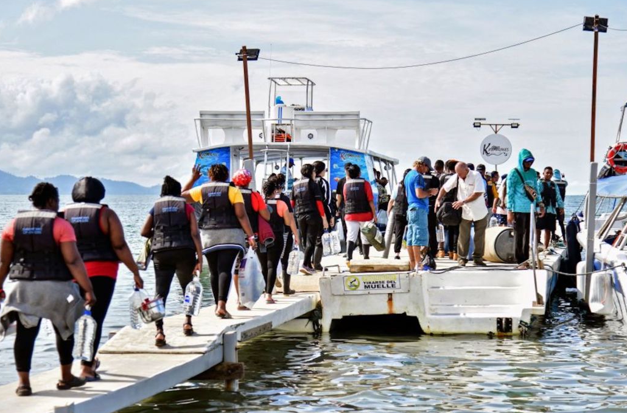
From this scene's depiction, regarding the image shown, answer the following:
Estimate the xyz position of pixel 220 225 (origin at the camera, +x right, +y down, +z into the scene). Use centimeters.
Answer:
(-94, 19, 954)

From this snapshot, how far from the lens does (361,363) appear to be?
10.6 metres

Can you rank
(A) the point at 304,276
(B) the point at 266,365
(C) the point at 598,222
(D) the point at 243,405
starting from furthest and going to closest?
(C) the point at 598,222 > (A) the point at 304,276 > (B) the point at 266,365 > (D) the point at 243,405

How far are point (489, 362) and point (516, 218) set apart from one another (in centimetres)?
404

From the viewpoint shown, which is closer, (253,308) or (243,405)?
(243,405)

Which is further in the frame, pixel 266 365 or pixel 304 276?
pixel 304 276

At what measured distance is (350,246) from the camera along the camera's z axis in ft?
49.1

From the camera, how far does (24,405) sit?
20.8ft

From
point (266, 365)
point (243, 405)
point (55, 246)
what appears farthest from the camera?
point (266, 365)

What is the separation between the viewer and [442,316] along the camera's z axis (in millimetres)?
11986

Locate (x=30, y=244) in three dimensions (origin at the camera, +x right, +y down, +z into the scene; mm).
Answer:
(-1962, 266, 6523)

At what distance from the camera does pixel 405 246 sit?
62.2 ft

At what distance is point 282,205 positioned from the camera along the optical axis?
11544 millimetres

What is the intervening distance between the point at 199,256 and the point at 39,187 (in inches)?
81.7

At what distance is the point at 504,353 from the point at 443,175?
4.53 metres

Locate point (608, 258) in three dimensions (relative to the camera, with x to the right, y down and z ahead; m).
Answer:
(3.95, 0.69, 12.70)

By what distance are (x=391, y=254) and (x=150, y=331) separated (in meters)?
8.67

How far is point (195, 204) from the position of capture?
23.6 metres

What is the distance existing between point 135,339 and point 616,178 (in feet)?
32.9

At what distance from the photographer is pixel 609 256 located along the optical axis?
41.5 feet

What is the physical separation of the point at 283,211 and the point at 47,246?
203 inches

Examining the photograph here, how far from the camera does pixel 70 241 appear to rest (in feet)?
21.6

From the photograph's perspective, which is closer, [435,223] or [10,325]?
[10,325]
